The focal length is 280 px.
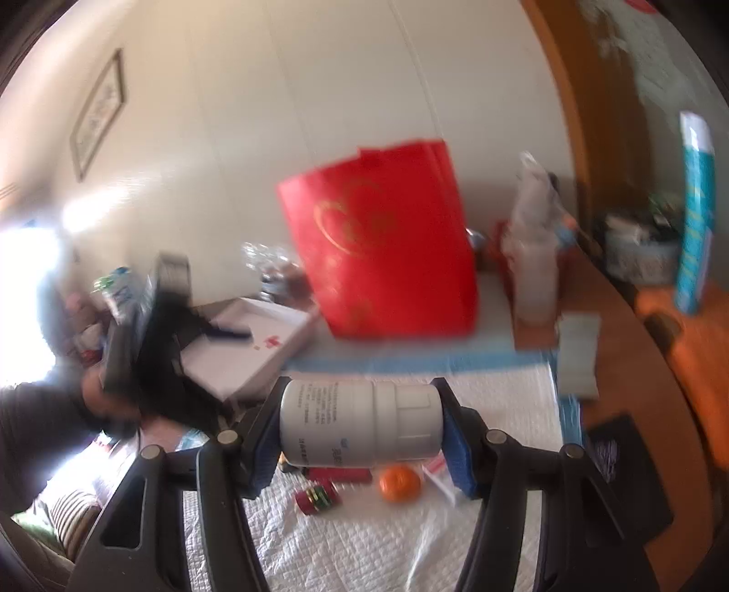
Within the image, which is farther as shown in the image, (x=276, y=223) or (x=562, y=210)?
(x=276, y=223)

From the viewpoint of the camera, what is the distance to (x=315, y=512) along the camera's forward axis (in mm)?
238

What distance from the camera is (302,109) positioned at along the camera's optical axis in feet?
2.30

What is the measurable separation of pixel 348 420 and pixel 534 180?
0.51 m

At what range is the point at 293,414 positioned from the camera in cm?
8.9

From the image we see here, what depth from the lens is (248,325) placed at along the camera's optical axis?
616 millimetres

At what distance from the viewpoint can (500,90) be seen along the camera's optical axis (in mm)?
516

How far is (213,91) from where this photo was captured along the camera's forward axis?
0.71 metres

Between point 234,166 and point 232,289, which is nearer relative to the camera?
point 234,166

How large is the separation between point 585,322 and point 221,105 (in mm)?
1195

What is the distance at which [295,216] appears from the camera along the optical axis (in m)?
0.40

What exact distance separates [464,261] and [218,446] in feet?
1.23

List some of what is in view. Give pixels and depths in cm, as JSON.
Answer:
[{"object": "smooth white cylindrical bottle", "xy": [360, 426], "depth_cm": 8.8}, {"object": "small red jar", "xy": [318, 499], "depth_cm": 23.3}, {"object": "quilted white mat", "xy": [365, 547], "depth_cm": 19.4}]

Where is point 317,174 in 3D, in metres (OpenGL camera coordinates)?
(-0.057, 0.169, -0.325)

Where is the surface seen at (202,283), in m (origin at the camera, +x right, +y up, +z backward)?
(-0.801, 0.126, -1.242)

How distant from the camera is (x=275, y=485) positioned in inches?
11.04

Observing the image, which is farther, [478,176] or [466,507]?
[478,176]

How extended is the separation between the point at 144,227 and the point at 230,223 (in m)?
0.72
